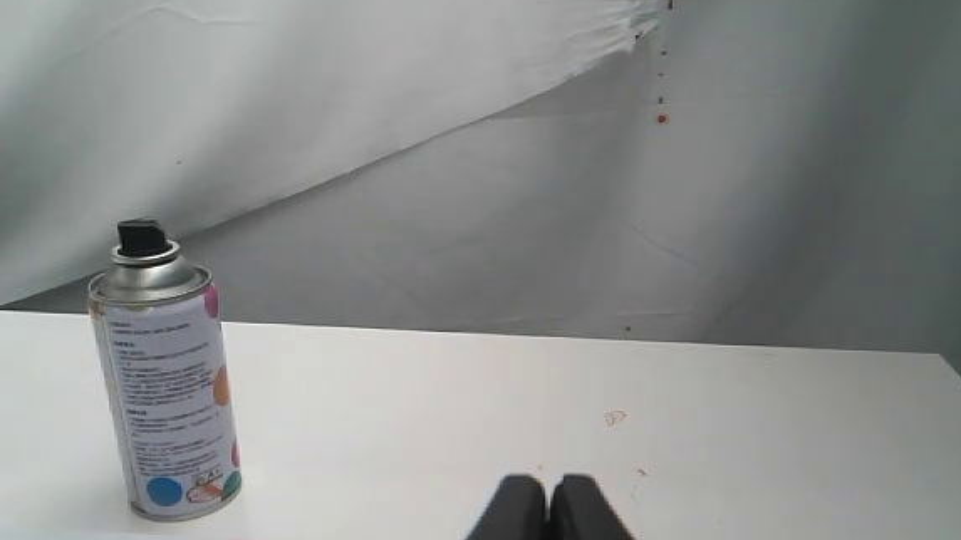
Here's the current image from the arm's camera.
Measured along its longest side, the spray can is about 167 mm.
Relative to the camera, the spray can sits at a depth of 430 mm.
